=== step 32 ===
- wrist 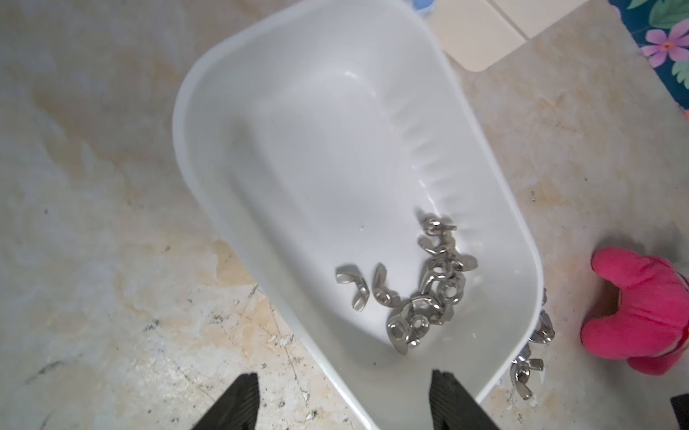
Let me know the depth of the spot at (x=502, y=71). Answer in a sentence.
Its depth is about 269 mm.
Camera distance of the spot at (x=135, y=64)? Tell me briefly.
Looks like 174 mm.
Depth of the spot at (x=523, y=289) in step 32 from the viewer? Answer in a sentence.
I'd say 201 mm.
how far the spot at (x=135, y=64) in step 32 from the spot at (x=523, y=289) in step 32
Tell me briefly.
Best guess: 293 mm.
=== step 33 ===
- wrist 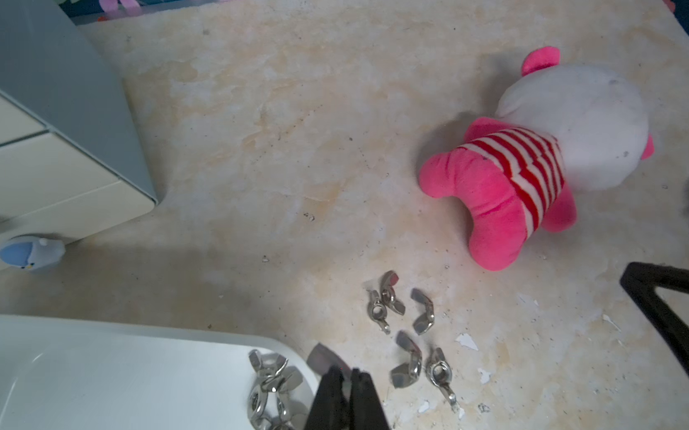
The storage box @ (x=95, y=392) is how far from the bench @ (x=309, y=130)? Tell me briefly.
roughly 262 mm
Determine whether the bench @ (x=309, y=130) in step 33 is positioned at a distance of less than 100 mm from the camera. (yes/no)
no
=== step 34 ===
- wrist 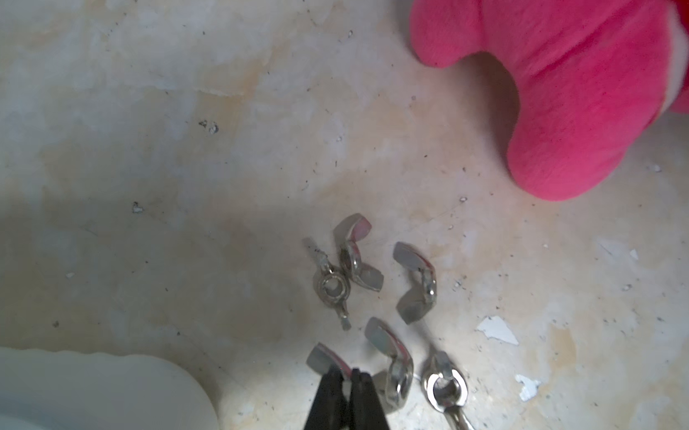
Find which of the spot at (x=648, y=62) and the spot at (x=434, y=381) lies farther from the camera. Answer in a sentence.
The spot at (x=434, y=381) is further.
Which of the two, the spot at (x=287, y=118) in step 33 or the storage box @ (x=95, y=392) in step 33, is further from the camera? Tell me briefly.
Probably the spot at (x=287, y=118) in step 33.
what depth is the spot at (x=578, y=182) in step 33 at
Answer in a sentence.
It's roughly 232 mm from the lens.
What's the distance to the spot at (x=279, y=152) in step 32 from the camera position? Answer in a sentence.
I'd estimate 198 mm.
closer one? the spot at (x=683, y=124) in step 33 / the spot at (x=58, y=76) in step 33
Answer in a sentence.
I'd say the spot at (x=58, y=76) in step 33.
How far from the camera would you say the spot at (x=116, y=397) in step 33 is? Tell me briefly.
Roughly 205 mm.
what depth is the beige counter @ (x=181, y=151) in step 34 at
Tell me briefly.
About 148 mm from the camera.
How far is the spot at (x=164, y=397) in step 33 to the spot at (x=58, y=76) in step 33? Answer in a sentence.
It comes to 210 mm.
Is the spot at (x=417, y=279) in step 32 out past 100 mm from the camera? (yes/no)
yes
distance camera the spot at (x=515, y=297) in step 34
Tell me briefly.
132 mm, roughly.
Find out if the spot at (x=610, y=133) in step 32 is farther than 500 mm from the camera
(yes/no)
no
